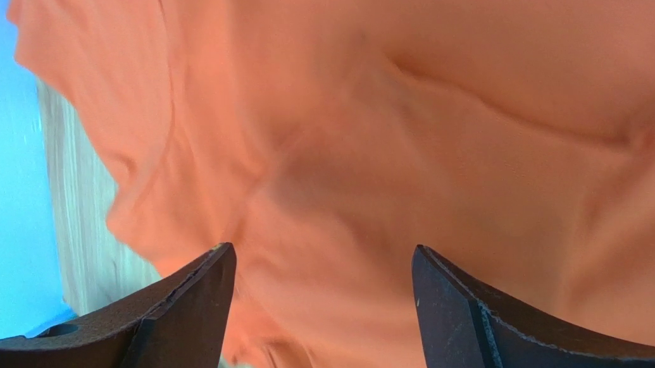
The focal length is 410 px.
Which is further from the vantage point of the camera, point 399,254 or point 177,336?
point 399,254

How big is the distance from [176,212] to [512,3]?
7.77 inches

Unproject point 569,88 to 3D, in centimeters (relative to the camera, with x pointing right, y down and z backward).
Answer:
(7.0, -2.8, -12.0)

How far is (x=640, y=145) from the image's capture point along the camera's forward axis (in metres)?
0.115

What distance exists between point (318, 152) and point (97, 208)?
0.232 m

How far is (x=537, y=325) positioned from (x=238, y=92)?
0.522ft

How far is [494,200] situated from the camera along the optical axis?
14.4cm

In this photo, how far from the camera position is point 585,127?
0.121 metres

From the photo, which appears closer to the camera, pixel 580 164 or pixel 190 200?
pixel 580 164

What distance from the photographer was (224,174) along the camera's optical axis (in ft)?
0.726

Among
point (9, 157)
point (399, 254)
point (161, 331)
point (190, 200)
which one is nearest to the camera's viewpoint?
point (161, 331)

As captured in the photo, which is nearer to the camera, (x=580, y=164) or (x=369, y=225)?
(x=580, y=164)

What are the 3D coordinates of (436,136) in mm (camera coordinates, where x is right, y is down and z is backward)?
(39, -17, -147)

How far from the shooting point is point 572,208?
0.429 ft

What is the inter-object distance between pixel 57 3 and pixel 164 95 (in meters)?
0.095

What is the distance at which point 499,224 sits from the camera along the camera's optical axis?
14.6 centimetres

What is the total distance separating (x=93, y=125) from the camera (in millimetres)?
275

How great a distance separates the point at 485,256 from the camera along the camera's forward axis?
0.153m

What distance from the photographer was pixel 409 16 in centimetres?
13.9

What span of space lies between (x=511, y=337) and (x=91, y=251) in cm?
38.2

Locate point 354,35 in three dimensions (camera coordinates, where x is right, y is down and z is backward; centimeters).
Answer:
(1.0, -5.4, -15.2)

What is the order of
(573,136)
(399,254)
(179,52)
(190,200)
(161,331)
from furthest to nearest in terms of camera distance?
(190,200) > (179,52) > (399,254) > (573,136) > (161,331)

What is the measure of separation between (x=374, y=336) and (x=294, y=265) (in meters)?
0.054
